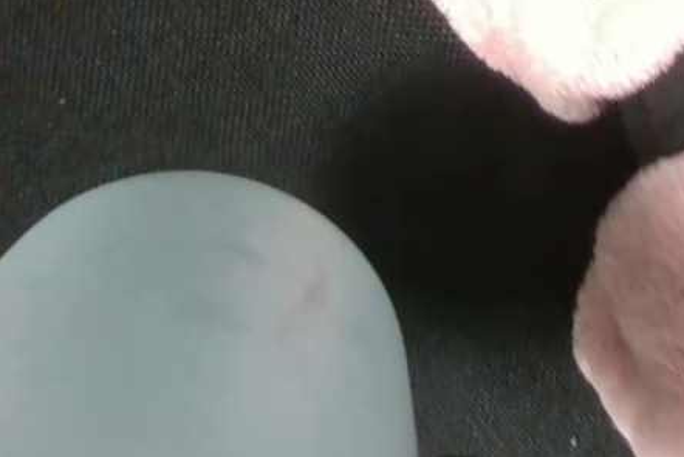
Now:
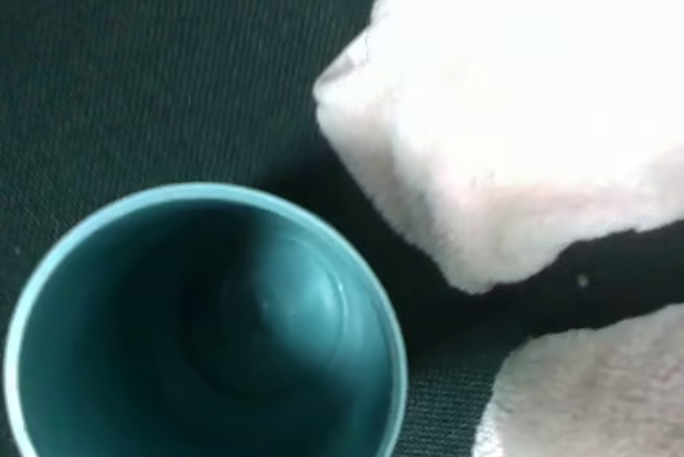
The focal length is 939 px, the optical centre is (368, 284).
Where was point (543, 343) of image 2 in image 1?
[658, 171]
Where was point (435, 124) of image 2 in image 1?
out of view
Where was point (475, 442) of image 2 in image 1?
[577, 309]
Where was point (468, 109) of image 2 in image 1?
out of view
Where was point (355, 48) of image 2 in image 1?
out of view
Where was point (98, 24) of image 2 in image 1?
out of view
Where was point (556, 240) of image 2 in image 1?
[672, 36]
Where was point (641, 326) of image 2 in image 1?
out of view
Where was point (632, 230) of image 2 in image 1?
out of view
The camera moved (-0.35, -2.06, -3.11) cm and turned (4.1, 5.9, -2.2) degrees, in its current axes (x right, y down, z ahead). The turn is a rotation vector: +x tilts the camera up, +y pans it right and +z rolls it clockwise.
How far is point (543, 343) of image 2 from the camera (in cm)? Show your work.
In image 1: (658, 171)
Lens distortion: small
Corrected for the turn = (658, 171) rotated by (-4.1, -5.9, 2.2) degrees = (556, 250)
Disparity in y = 250 - 343 = -93 px
Pixels from centre = 250 - 284 = -34 px
Depth = (focal length * move down - pixels from centre * move ahead) / disparity = (939 * (-2.06) - (-34) * (-3.11)) / (-93) = (-1934.34 - 105.74) / (-93) = -2040.08 / (-93) = 21.9 cm
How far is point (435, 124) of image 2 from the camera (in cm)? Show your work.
In image 1: out of view, so can't triangulate
Estimated depth ≈ 20.7 cm
